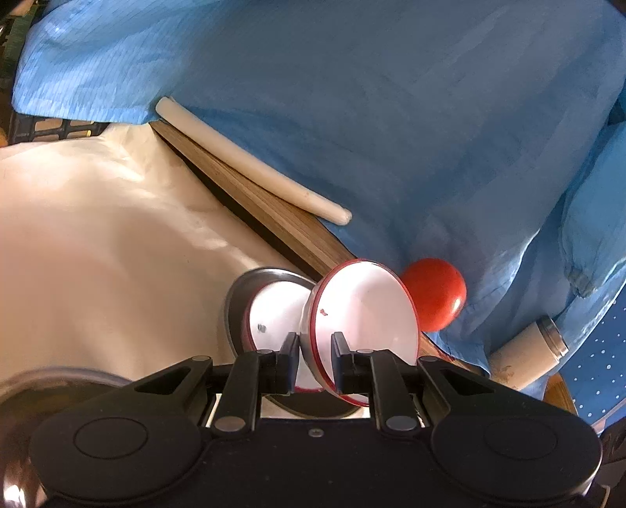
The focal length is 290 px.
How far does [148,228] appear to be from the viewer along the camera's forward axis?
235 mm

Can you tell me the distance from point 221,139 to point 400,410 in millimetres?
273

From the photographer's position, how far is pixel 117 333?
0.156 meters

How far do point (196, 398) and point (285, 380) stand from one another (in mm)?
36

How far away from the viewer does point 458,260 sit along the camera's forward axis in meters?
0.283

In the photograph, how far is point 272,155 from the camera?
296 millimetres

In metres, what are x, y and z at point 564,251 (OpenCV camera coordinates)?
(0.219, -0.016, 0.186)

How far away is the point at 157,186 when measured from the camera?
0.277 meters

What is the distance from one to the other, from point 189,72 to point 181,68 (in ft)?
0.034

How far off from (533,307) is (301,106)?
0.363 m

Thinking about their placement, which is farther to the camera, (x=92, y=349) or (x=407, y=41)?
(x=407, y=41)

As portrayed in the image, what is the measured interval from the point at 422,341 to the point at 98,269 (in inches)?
11.60

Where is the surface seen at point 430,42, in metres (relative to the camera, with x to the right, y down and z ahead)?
(0.116, -0.228, 0.209)

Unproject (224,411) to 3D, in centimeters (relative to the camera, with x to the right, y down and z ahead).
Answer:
(-2.2, 3.5, 6.3)

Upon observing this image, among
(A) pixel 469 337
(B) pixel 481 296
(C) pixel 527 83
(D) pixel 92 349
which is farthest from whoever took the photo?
(A) pixel 469 337

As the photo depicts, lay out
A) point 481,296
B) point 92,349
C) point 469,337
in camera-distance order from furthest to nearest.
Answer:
point 469,337
point 481,296
point 92,349

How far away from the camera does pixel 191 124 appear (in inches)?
9.63

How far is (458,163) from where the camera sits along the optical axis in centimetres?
25.8

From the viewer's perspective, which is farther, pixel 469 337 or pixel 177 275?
pixel 469 337

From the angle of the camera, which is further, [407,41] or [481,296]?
[481,296]

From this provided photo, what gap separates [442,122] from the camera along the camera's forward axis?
24.7 centimetres

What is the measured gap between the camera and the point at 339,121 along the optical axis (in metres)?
0.266

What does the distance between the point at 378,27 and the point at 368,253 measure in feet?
0.803
